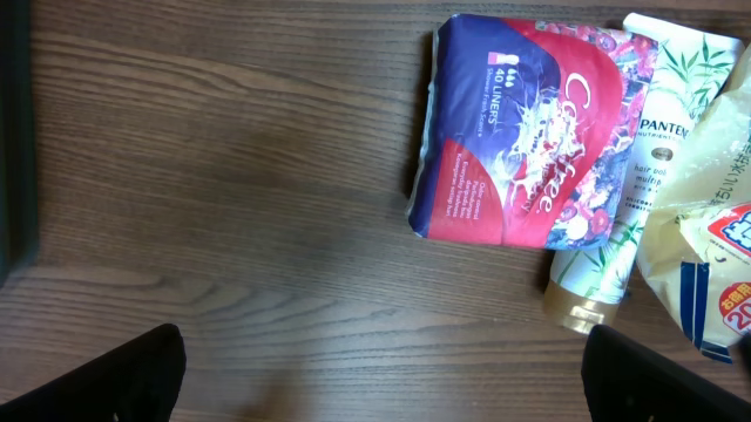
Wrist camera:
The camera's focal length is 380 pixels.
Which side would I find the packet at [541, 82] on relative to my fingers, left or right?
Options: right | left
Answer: right
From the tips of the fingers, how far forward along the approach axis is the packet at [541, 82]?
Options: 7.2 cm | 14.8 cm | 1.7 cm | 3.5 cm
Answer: 14.8 cm
